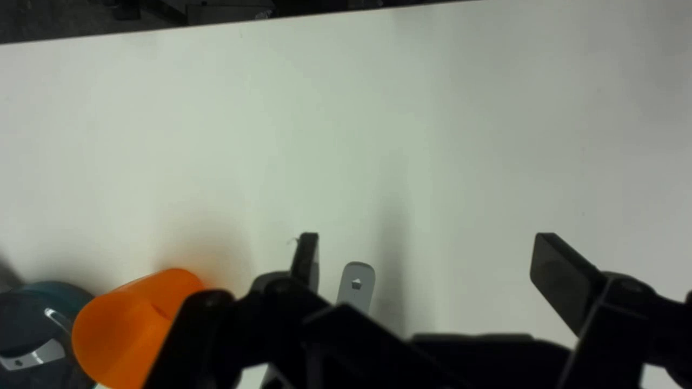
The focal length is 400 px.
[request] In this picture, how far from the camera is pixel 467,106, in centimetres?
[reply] 32.1 cm
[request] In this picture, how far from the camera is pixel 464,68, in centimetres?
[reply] 31.5 cm
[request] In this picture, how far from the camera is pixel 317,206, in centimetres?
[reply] 34.3 cm
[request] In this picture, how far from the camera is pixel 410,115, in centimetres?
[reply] 32.5 cm
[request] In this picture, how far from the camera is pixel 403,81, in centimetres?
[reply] 31.9 cm
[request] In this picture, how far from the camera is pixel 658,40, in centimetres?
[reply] 30.4 cm
